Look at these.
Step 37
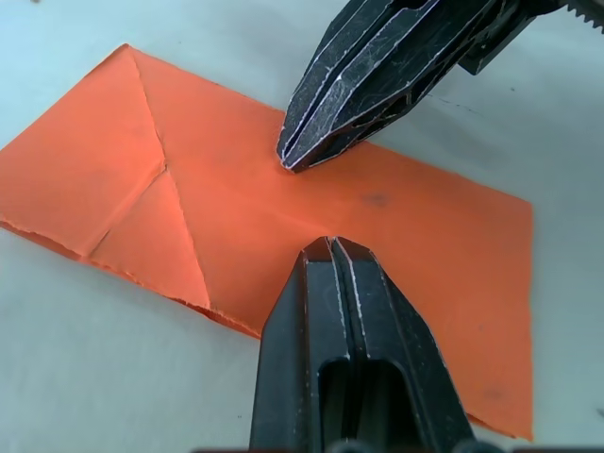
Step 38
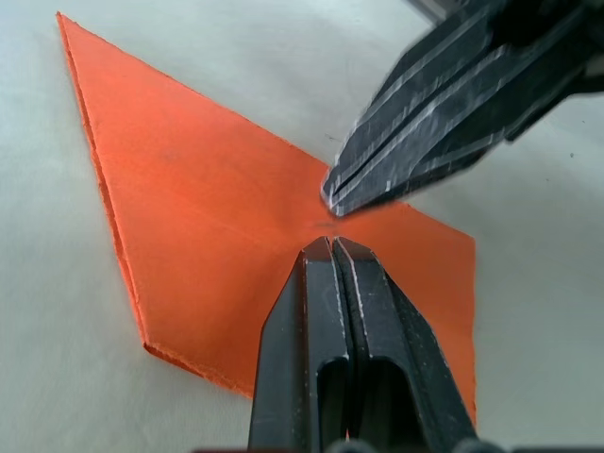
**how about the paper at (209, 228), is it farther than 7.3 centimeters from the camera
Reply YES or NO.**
YES

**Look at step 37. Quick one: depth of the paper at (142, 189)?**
10.0 centimeters

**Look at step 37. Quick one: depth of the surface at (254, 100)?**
12.6 centimeters

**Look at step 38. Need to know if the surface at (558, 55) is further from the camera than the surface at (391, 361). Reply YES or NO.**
YES

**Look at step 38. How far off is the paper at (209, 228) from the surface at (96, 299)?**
3.1 centimeters

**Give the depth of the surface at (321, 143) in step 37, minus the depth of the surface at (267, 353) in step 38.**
3.9 centimeters

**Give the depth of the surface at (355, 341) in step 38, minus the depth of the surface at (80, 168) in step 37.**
-3.9 centimeters

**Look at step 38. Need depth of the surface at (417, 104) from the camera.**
8.7 centimeters

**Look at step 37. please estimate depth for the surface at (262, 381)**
5.8 centimeters

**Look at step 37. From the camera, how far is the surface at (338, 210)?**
10.6 centimeters

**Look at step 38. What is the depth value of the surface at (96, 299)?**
8.6 centimeters

